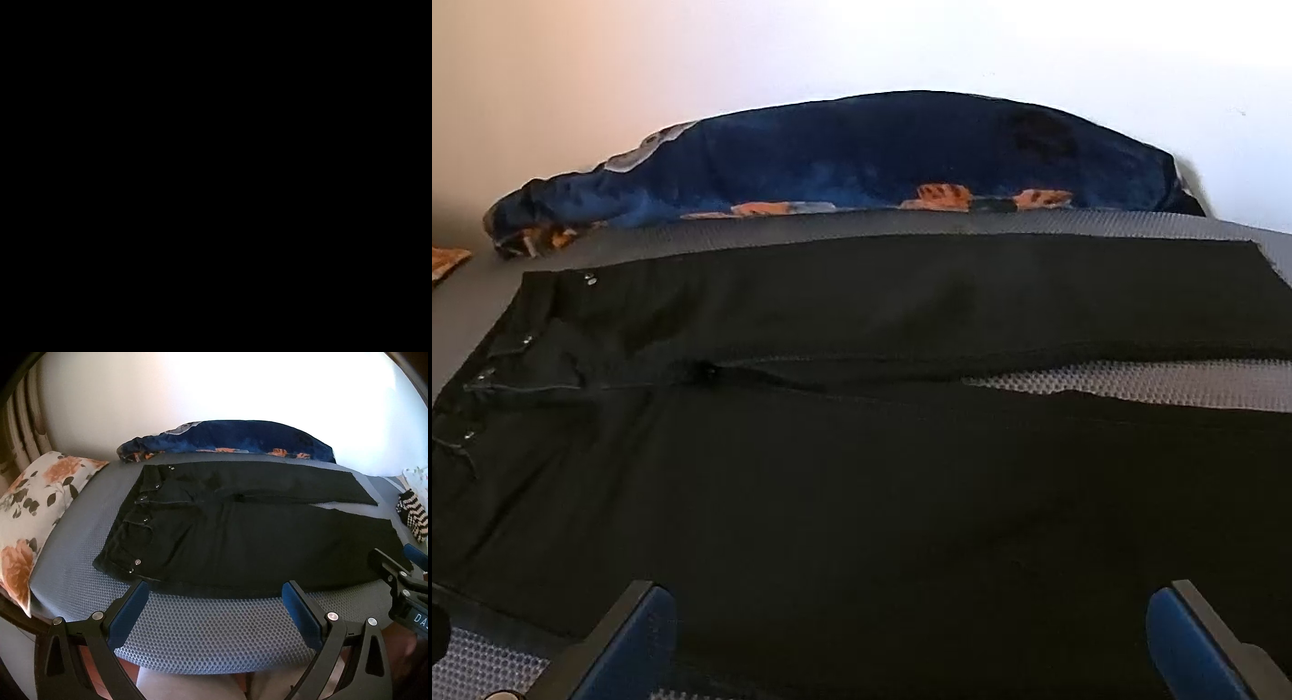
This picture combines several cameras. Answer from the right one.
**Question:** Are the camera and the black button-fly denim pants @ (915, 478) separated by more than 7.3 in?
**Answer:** yep

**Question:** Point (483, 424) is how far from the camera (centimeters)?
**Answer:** 35.7 cm

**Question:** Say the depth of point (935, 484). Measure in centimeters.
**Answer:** 28.2 cm

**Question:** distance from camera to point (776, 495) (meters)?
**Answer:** 0.287 m

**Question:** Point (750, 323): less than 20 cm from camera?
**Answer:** nope

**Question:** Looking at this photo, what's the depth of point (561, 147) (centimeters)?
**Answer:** 65.4 cm

